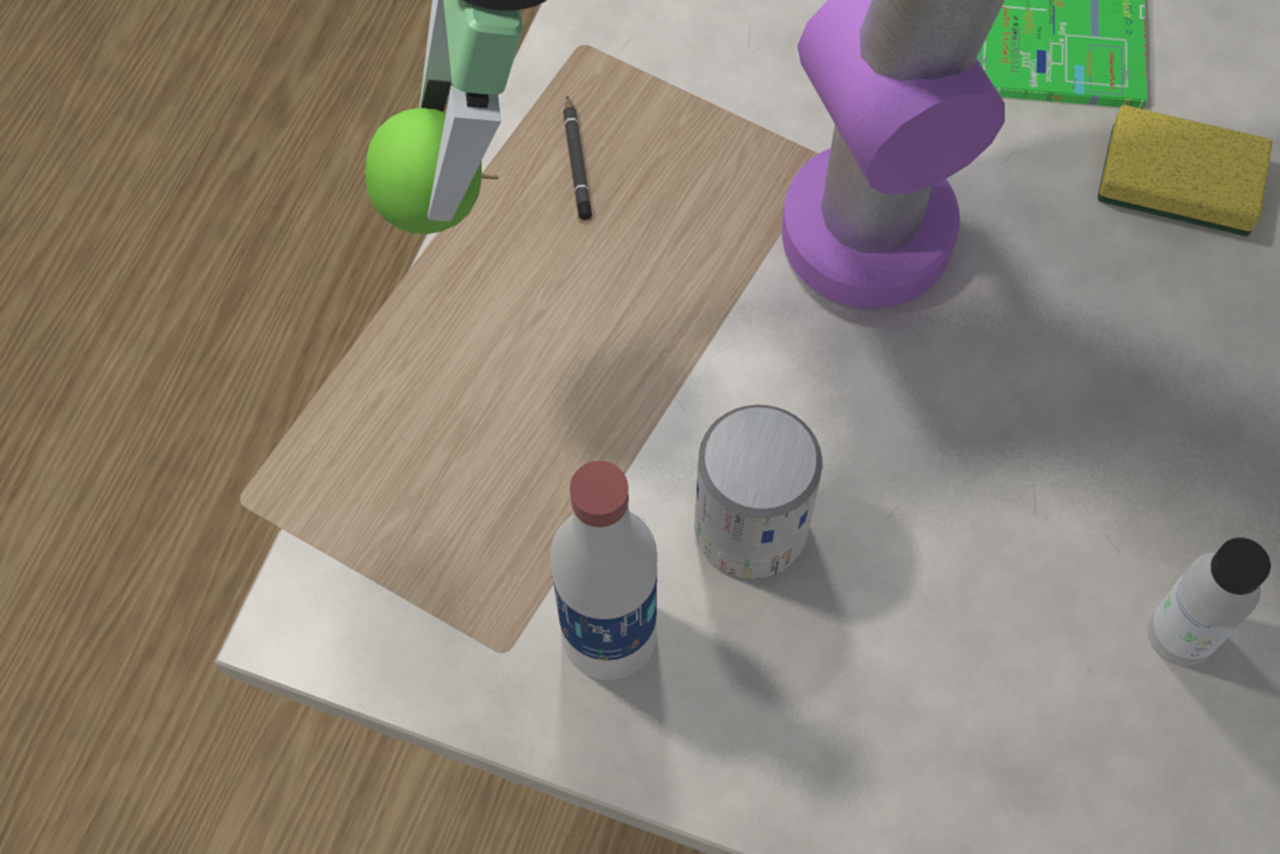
<question>Distance of the bottle near column 605, row 577 from camera < 70cm?</question>
<answer>Nope</answer>
<question>Is it the case that the can near column 756, row 490 lies farther from the camera than pixel column 19, row 5?</question>
<answer>Nope</answer>
<question>Please tell me the depth of pixel column 840, row 563 as seen from the camera. Tell me briefly.</question>
<answer>108.5cm, roughly.</answer>
<question>Of pixel column 276, row 171 and pixel column 1041, row 225, which lies nearer to the camera? Answer in a sentence.</question>
<answer>Pixel column 1041, row 225 is closer to the camera.</answer>
<question>nearer the camera? pixel column 221, row 360 or the sponge near column 1185, row 170
Answer in a sentence.</question>
<answer>That's the sponge near column 1185, row 170.</answer>
<question>How far is the sponge near column 1185, row 170 from the can near column 756, row 490? Tell me briefly.</question>
<answer>Just about 43.1cm.</answer>
<question>what is distance of pixel column 819, row 365 to the camera
Tell me briefly.</question>
<answer>Depth: 114.8cm.</answer>
<question>From this vantage point, how far off is pixel column 663, row 599? Tell me briefly.</question>
<answer>Maybe 107.5cm.</answer>
